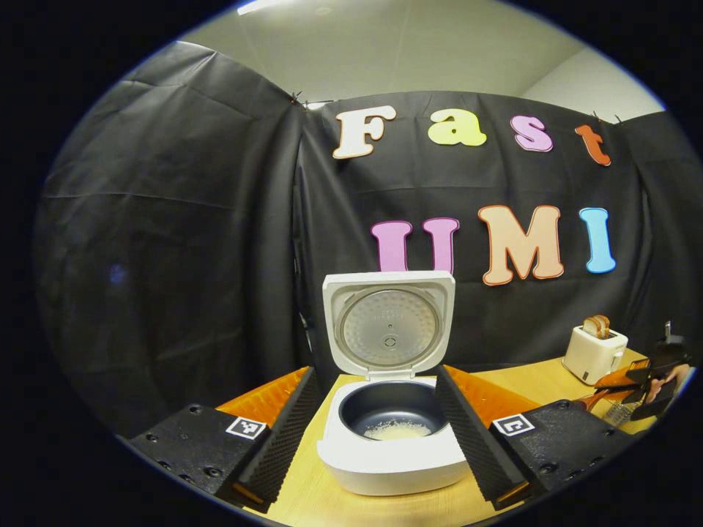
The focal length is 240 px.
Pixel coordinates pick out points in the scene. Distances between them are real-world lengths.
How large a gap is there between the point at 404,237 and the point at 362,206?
0.222 metres

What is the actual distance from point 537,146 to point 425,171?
21.56 inches

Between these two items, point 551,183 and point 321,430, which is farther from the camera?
point 551,183

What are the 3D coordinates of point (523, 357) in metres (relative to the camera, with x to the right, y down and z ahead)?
(0.659, 0.422, 0.658)

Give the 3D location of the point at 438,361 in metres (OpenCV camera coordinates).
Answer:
(0.170, 0.225, 0.410)

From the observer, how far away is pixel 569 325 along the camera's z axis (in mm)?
584

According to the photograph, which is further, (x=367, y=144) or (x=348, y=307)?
(x=367, y=144)

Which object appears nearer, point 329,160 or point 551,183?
point 551,183

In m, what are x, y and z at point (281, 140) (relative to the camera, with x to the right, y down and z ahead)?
(-0.315, -0.594, 0.849)

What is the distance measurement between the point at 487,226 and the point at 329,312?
66.3cm

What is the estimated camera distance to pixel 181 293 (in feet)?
1.461

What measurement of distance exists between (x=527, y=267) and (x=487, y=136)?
63.2cm

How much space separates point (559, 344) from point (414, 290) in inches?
31.28

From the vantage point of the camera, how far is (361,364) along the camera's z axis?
1.460ft

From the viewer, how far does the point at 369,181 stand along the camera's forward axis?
2.932ft

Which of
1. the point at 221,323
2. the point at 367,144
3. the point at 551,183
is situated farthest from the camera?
the point at 367,144

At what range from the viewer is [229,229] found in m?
0.618

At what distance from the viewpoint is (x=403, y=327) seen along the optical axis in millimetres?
414

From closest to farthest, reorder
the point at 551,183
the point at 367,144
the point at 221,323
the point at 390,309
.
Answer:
the point at 390,309 < the point at 221,323 < the point at 551,183 < the point at 367,144

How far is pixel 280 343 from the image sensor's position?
73.9cm

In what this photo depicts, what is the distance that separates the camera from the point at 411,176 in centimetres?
83.4

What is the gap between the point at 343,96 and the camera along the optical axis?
98.8 cm

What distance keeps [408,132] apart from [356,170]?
0.306 meters
